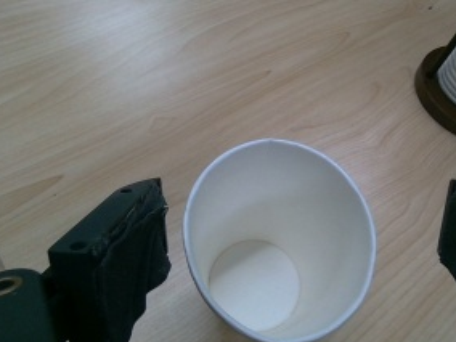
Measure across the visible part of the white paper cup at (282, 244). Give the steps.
Actual size ≈ 7.4 cm
Edges: (206, 168), (352, 314)
Size in pixels = √((352 - 206)² + (314 - 168)²) = 206 px
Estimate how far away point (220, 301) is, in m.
0.196
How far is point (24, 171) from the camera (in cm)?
21.7
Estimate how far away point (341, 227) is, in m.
0.150
